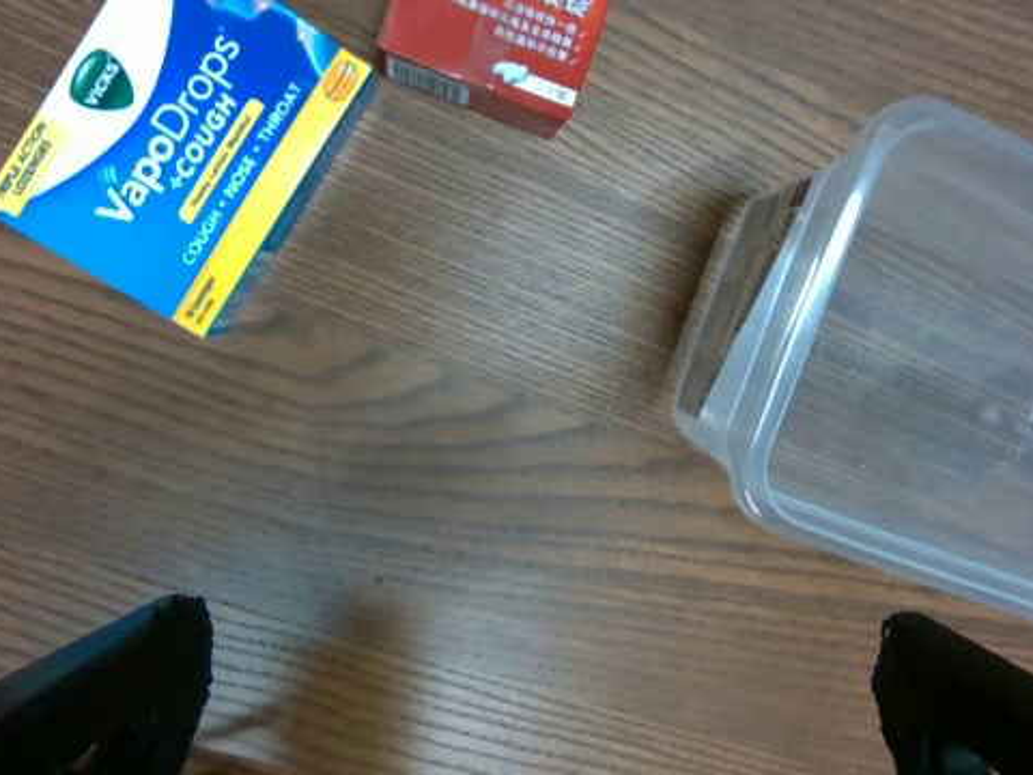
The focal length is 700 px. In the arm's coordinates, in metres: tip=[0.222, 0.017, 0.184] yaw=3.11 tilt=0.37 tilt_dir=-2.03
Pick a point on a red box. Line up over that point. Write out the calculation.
Red box: at (498, 54)
Going straight down, the gripper lands at: (461, 413)
Error right in the image ≈ 0.011 m
Error up in the image ≈ 0.131 m
Image right, in the arm's axes = (cos(yaw), sin(yaw)) = (cos(3.11), sin(3.11)) = (-1.000, 0.032)
Image up, in the arm's axes = (-sin(yaw), cos(yaw)) = (-0.032, -1.000)
Move = error right * image right + error up * image up = 0.011 * (-1.000, 0.032) + 0.131 * (-0.032, -1.000) = (-0.015, -0.131) m
New position = tip + move = (0.222, 0.017) + (-0.015, -0.131) = (0.207, -0.114) m
Distance to move = sqrt((-0.015)^2 + (-0.131)^2) = 0.132 m
Lined up before the move (within 0.02 m)? 0.132 >= 0.02, so no
